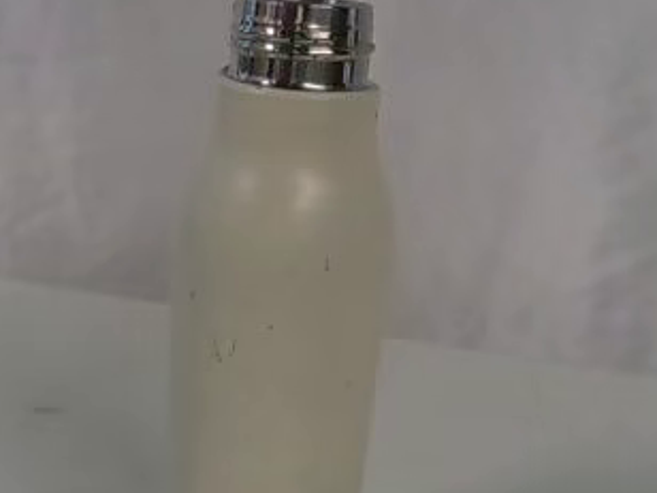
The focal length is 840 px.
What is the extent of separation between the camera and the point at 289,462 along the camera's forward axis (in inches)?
9.42

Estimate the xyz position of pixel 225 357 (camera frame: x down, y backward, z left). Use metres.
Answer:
(0.031, -0.230, 0.029)

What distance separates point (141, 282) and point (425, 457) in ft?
0.99

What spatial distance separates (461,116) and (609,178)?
105 mm

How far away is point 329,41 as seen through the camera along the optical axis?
0.22 metres

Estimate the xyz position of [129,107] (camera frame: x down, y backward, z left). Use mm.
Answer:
(-101, -609, 146)

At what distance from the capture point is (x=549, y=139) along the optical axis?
57.6 cm

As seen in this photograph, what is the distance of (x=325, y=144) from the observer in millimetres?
218

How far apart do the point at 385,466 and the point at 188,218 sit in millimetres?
234

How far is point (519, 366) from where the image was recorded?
55.2cm

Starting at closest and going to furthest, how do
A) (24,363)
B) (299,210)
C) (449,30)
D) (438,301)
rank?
(299,210)
(24,363)
(449,30)
(438,301)

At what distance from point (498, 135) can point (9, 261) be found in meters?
0.39

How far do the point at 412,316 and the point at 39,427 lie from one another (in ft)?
0.97

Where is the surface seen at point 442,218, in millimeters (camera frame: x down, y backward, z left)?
(-19, -601, -78)

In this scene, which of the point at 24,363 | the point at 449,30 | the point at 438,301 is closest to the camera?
the point at 24,363

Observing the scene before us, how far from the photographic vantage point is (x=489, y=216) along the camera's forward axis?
596mm

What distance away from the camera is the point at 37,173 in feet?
2.08

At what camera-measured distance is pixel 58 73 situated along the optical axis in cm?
60.9

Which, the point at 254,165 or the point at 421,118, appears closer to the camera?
the point at 254,165

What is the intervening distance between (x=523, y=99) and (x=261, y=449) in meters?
0.40

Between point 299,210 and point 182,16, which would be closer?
point 299,210

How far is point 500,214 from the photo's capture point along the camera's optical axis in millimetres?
595

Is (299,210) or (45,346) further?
(45,346)
